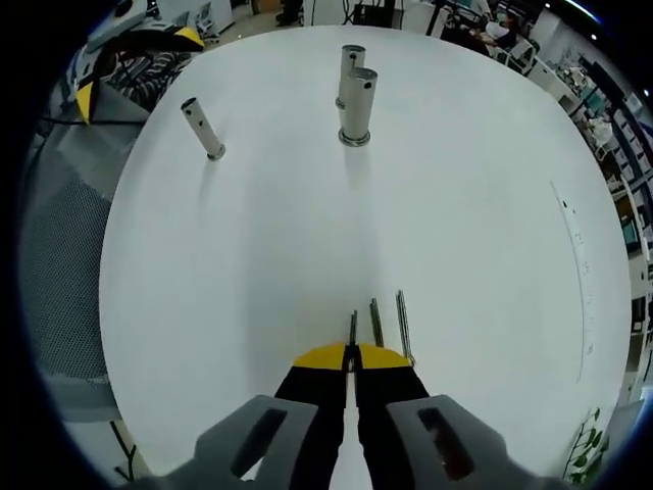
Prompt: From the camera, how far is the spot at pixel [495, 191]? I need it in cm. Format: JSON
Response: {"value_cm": 16.2}

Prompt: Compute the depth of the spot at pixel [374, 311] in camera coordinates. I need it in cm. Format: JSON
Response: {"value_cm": 12.9}

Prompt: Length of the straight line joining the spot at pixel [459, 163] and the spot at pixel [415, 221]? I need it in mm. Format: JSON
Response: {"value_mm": 83}

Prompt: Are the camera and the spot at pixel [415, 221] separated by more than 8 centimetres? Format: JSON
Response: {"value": true}

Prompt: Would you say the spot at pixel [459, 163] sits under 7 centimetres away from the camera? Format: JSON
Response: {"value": false}

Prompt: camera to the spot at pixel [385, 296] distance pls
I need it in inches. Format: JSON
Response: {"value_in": 5.2}

